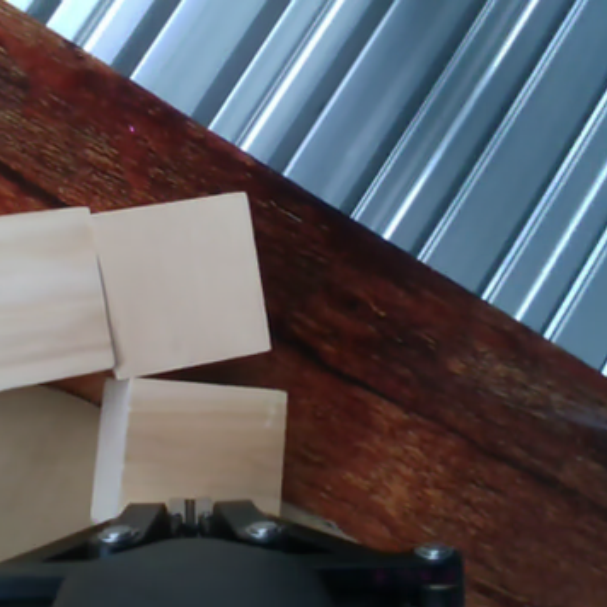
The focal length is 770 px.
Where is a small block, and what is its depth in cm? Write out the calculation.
Pixel: (178, 246)
Opposite edges: (169, 204), (193, 366)
Apparent span = sqrt((193 - 169)^2 + (366 - 204)^2) = 164 px
Physical span ≈ 5.9 cm
Distance from the camera = focal length * physical span / apparent span = 770 * 5.9 / 164 = 27.7 cm
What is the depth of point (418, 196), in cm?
36.2
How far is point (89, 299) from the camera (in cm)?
26.7
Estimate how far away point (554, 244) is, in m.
0.38
